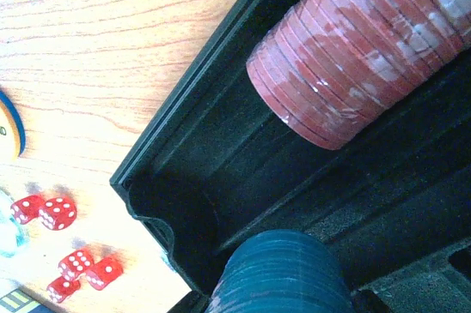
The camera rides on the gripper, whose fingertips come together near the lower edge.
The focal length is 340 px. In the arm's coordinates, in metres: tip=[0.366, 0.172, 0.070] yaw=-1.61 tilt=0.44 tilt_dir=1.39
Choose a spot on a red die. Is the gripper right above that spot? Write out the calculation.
Red die: at (58, 211)
Going straight down, the gripper lands at: (332, 229)
Offset right in the image ≈ -0.178 m
Offset up in the image ≈ -0.029 m (as if seen from straight overhead; perspective puts the point's pixel above the landing spot)
Image right, in the arm's axes = (cos(yaw), sin(yaw)) = (cos(-1.61), sin(-1.61)) = (-0.039, -0.999)
Image up, in the arm's axes = (-sin(yaw), cos(yaw)) = (0.999, -0.039)
Move = offset right × image right + offset up × image up = -0.178 × (-0.039, -0.999) + (-0.029) × (0.999, -0.039) = (-0.022, 0.179) m
New position = tip + move = (0.366, 0.172) + (-0.022, 0.179) = (0.344, 0.351) m
Distance to move = √((-0.022)² + 0.179²) = 0.180 m
Lined up (within 0.02 m)? 0.180 ≥ 0.02, so no
